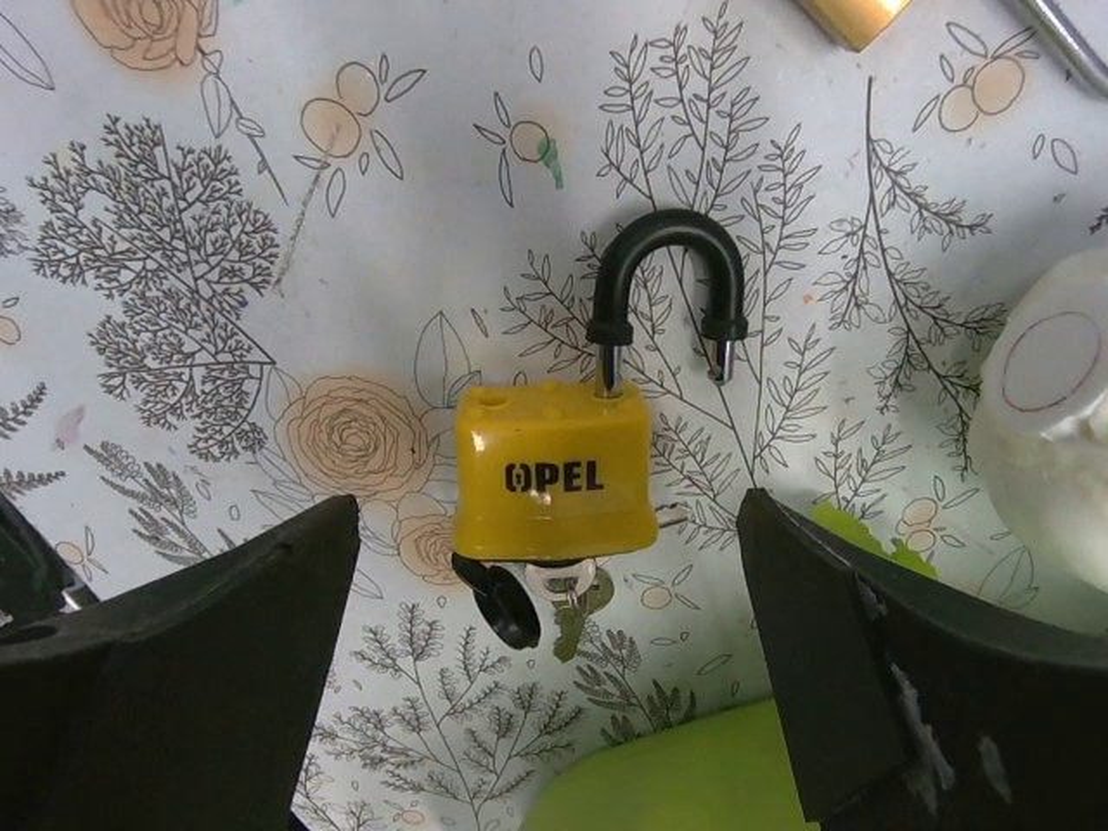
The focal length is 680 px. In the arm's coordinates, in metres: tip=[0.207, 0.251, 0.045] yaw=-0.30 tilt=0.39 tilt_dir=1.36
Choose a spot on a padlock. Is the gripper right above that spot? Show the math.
Padlock: pixel (551, 450)
Spot straight below the gripper: (548, 503)
Gap right in the image ≈ 0.001 m
Gap up in the image ≈ 0.012 m
Image right, in the arm's axes = (cos(yaw), sin(yaw)) = (cos(-0.30), sin(-0.30)) = (0.955, -0.296)
Image up, in the arm's axes = (-sin(yaw), cos(yaw)) = (0.296, 0.955)
Move = gap right × image right + gap up × image up = 0.001 × (0.955, -0.296) + 0.012 × (0.296, 0.955) = (0.005, 0.011) m
Target = tip + move = (0.207, 0.251) + (0.005, 0.011) = (0.212, 0.262) m
Length of the move = √(0.005² + 0.011²) = 0.012 m
Lined up (within 0.02 m)? 0.012 < 0.02, so yes
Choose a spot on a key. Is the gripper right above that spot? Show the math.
Key: pixel (572, 618)
Spot straight below the gripper: (548, 503)
Gap right in the image ≈ 0.006 m
Gap up in the image ≈ -0.061 m
Image right, in the arm's axes = (cos(yaw), sin(yaw)) = (cos(-0.30), sin(-0.30)) = (0.955, -0.296)
Image up, in the arm's axes = (-sin(yaw), cos(yaw)) = (0.296, 0.955)
Move = gap right × image right + gap up × image up = 0.006 × (0.955, -0.296) + (-0.061) × (0.296, 0.955) = (-0.012, -0.060) m
Target = tip + move = (0.207, 0.251) + (-0.012, -0.060) = (0.195, 0.191) m
Length of the move = √((-0.012)² + (-0.060)²) = 0.061 m
Lined up (within 0.02 m)? 0.061 ≥ 0.02, so no
